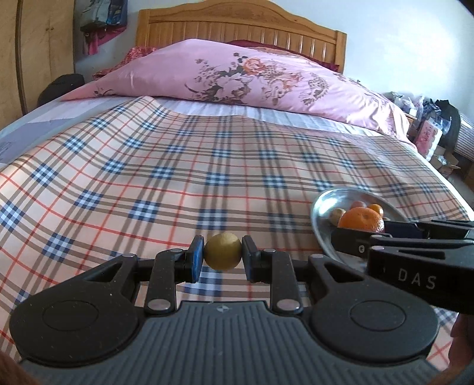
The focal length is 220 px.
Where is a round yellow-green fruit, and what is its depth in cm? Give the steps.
Pixel: (222, 248)
Edges: (222, 233), (222, 270)
Apparent span = 270 − 233 = 37 px
Physical span ≈ 2.4 cm
Distance from the camera = focal length × physical span / apparent span = 220 × 2.4 / 37 = 14.3 cm
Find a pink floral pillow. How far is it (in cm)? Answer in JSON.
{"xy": [191, 70], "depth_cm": 74.6}
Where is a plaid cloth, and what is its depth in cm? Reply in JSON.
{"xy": [142, 177], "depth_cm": 37.1}
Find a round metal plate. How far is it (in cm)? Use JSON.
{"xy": [333, 198], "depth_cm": 33.3}
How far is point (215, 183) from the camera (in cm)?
38.2
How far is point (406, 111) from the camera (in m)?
1.62
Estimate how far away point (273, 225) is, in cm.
30.5
